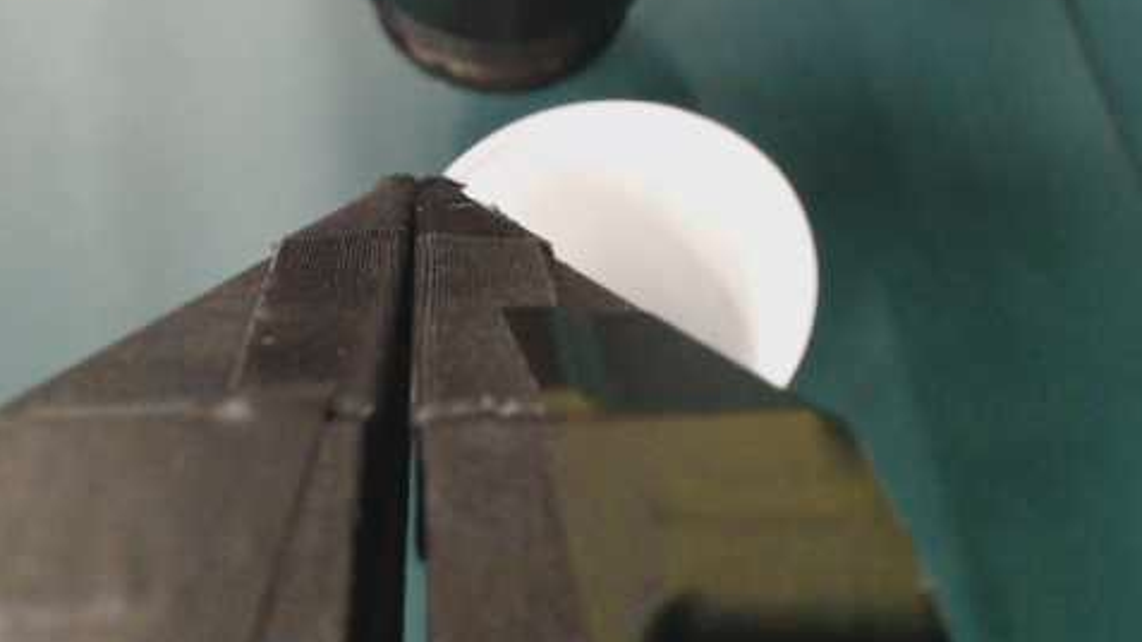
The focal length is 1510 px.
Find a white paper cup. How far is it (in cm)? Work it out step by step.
Pixel: (647, 195)
Opposite edges: (518, 122), (815, 293)
Span in pixels = √((815 - 518)² + (293 - 122)²) = 343 px
True span ≈ 6.9 cm
Distance = focal length · true span / span in pixels = 1510 · 6.9 / 343 = 30.4 cm
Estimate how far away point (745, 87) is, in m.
0.378
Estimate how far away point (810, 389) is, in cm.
33.9
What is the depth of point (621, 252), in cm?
32.2
